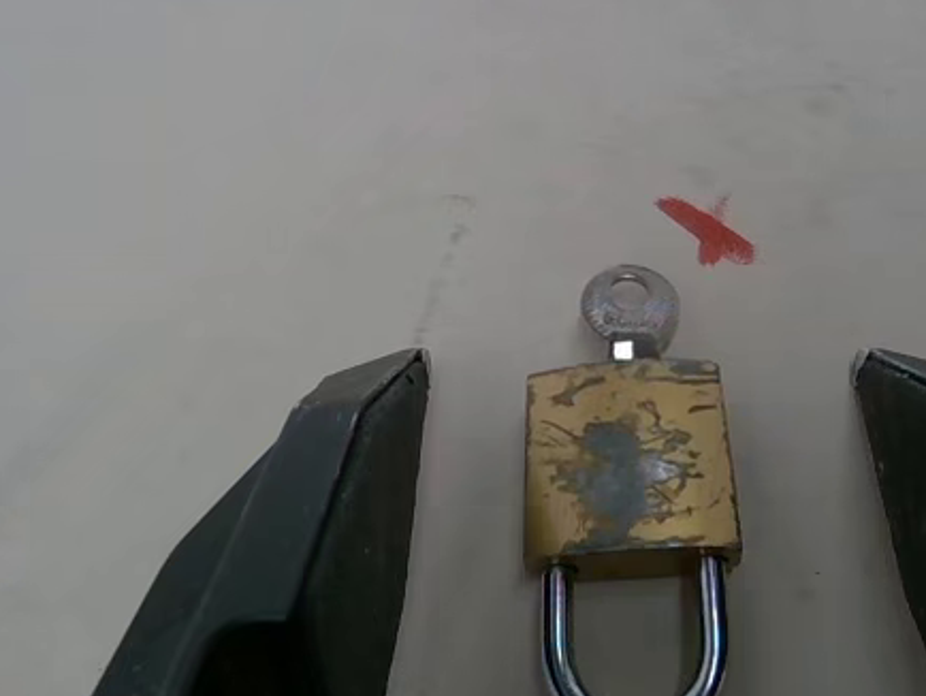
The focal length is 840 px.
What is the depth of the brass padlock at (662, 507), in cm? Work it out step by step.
True size ≈ 2.2 cm
Edge pixels: (525, 507), (737, 507)
Size in the image = 737 - 525 = 212 px
Distance = focal length · true size / size in the image = 840 · 2.2 / 212 = 8.7 cm
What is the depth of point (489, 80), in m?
0.126
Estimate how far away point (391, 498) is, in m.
0.087
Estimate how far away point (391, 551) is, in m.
0.086
